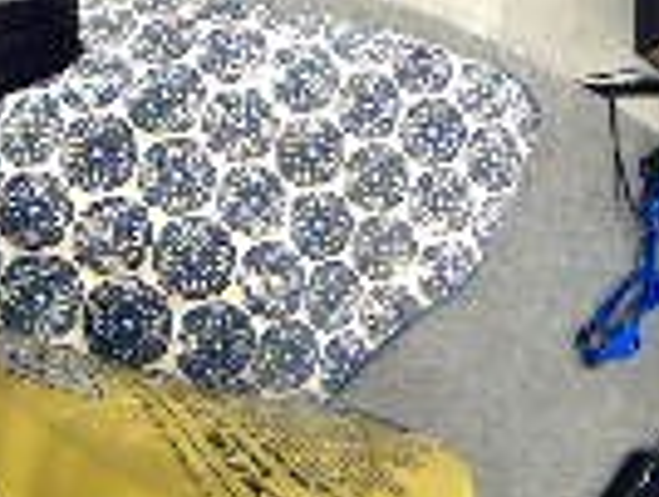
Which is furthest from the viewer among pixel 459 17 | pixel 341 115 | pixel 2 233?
pixel 459 17

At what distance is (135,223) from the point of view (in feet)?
0.525

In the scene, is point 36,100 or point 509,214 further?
point 509,214

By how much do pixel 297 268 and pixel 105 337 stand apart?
3.88 inches

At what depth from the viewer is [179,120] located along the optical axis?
16.7cm

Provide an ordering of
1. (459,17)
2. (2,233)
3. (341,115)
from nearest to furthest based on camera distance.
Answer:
(2,233)
(341,115)
(459,17)

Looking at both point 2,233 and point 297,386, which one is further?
point 297,386

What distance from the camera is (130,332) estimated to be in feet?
0.489

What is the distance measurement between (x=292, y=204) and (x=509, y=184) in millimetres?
128

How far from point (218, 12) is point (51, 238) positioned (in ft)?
0.481

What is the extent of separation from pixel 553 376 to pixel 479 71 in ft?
0.703

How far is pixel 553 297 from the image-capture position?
23.5 cm

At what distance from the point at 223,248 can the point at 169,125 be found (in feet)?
0.217

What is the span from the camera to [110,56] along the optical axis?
16.0cm

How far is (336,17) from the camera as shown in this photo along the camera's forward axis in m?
0.216

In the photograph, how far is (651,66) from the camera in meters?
0.809

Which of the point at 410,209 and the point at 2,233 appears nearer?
the point at 2,233

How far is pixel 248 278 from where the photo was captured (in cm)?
18.1

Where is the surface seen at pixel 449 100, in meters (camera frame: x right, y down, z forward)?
(0.070, -0.083, 0.196)

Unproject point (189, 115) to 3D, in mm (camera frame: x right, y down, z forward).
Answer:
(-70, -64, 169)

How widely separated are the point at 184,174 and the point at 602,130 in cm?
29.2

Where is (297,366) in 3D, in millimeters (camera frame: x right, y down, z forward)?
(-17, 63, 197)

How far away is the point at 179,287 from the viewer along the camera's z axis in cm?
16.4
